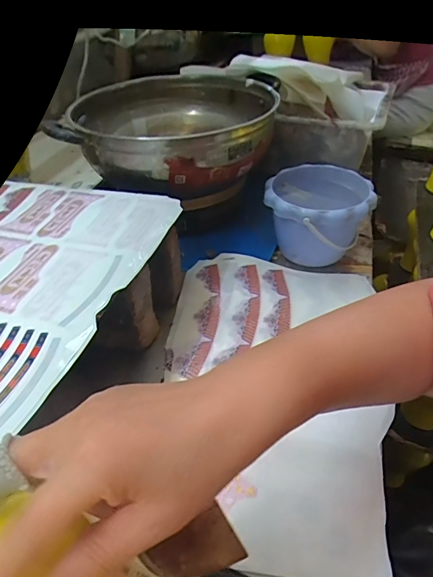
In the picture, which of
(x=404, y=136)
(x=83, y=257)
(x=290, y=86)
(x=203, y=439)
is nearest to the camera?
(x=203, y=439)

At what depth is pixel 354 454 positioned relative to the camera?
0.389 m

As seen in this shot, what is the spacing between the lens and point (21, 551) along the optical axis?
16.9 cm

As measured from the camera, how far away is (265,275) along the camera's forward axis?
59.8cm

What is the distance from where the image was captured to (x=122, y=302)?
0.450 metres

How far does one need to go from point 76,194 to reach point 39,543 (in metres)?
0.465

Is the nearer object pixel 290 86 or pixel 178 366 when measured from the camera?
pixel 178 366

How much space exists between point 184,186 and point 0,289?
0.281m

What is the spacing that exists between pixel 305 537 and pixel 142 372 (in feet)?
0.838

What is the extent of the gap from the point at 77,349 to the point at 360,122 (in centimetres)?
63.9

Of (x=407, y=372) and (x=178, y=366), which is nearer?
(x=407, y=372)

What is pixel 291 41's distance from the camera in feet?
3.990

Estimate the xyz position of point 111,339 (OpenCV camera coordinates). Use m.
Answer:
(-0.132, 0.064, 0.502)

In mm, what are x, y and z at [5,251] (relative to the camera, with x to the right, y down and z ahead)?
(-244, -43, 462)

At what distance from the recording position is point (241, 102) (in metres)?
0.724

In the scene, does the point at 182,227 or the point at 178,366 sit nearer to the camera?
the point at 178,366

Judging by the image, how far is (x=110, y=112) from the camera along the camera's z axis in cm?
79.2

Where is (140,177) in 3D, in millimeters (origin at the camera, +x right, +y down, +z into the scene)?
(-107, -157, 565)

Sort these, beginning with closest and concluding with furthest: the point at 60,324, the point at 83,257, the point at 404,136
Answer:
the point at 60,324 → the point at 83,257 → the point at 404,136

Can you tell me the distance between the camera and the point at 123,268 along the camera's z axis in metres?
0.428

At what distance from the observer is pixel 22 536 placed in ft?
0.558

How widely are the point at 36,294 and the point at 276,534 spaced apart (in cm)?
31.8

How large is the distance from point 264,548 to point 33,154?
83.2cm
